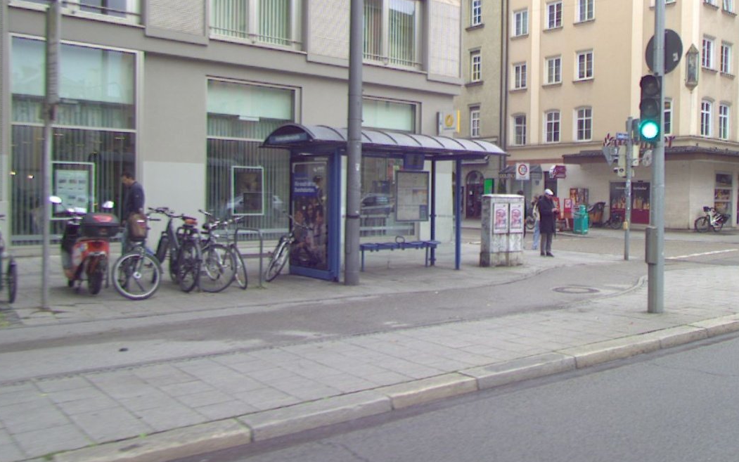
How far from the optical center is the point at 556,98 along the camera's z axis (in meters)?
37.2

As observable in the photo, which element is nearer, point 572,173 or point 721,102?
point 721,102

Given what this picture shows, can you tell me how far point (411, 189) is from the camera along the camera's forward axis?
14799mm

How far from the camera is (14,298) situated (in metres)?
9.11

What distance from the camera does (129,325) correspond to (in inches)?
315

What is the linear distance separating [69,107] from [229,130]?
3.91 meters

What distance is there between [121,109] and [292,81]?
4397 mm

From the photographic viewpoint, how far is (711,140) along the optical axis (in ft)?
104

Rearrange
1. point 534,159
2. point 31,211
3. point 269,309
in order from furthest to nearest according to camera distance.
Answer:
point 534,159 > point 31,211 > point 269,309

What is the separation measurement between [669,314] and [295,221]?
675 centimetres

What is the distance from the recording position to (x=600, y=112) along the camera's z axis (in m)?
34.9

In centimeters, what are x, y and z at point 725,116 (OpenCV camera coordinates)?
(1758, -542, 3283)

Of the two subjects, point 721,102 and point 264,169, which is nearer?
point 264,169

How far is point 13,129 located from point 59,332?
40.6ft

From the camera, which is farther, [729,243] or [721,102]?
[721,102]

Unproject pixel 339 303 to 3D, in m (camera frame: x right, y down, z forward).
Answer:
(-0.39, 0.94, 9.54)

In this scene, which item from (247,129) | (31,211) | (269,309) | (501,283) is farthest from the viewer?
(247,129)

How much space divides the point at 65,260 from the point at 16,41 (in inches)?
282

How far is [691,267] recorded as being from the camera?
1571 centimetres

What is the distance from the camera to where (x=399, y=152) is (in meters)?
14.6

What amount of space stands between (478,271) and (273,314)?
20.5 feet

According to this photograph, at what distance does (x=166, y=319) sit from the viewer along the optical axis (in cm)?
833

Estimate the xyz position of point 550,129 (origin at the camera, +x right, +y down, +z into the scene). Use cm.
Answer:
(1018, -549, 3813)
